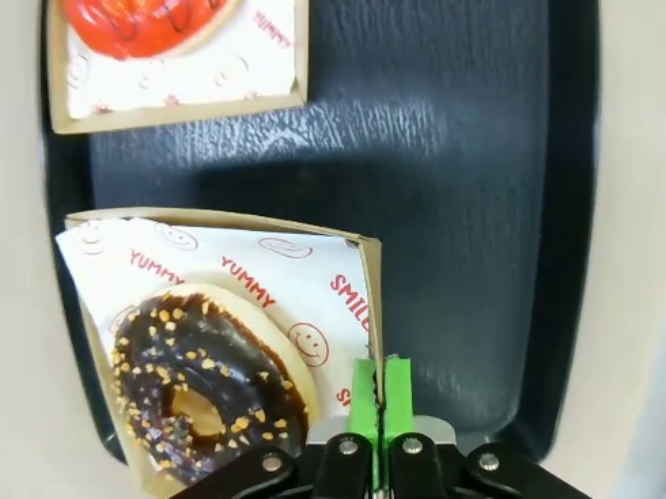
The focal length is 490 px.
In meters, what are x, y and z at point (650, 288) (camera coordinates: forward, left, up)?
(0.262, -0.196, -0.024)

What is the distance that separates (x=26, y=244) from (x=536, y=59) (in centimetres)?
32.0

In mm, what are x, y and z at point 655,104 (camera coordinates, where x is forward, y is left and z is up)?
(231, -182, 85)

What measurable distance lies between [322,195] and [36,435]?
0.297m

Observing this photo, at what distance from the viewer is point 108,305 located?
0.167 meters

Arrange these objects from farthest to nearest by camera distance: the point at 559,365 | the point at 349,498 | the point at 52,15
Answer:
the point at 559,365 > the point at 52,15 > the point at 349,498

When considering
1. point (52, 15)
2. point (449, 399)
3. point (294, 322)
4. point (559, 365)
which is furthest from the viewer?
point (449, 399)

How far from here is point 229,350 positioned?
0.491 feet

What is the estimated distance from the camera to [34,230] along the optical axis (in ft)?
0.896

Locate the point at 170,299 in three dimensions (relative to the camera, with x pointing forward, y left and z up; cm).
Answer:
(15.5, 5.3, -1.6)

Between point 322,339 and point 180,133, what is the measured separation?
14.9 cm

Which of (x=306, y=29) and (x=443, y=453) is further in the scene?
(x=306, y=29)

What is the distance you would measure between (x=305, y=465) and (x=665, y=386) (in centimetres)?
155.4

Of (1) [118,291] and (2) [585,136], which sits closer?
(1) [118,291]

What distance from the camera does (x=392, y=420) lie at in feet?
0.375

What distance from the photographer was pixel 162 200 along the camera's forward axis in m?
0.258

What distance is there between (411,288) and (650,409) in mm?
1438

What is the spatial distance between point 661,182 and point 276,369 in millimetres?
242

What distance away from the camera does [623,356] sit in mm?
276

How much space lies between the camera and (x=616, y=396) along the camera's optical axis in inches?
11.20

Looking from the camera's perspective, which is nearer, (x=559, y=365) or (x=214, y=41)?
(x=214, y=41)

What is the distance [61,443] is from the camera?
321mm

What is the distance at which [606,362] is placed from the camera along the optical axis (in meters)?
0.277
